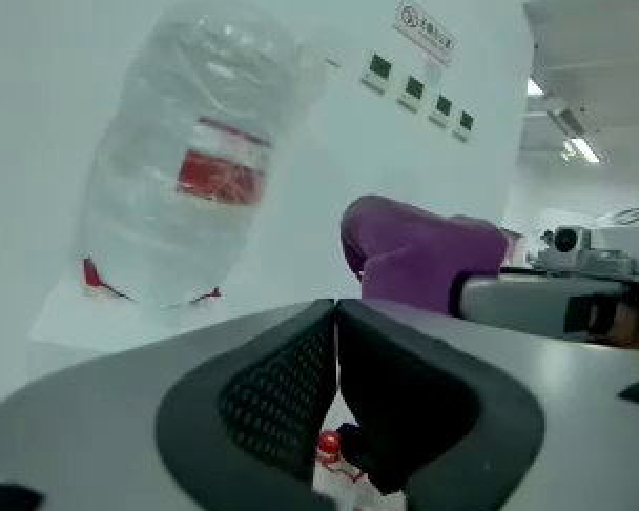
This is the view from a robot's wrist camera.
**Question:** Of the two, point (276, 381) and point (232, 301), which one is farther back?
**Answer:** point (232, 301)

**Question:** How far back from the lens is the bottle located at (192, 160)? It may not be in the frame, in which case answer none.
**Answer:** approximately 35.7 centimetres

**Question:** Is point (505, 11) or point (249, 114) the nearer one?
**Answer:** point (249, 114)

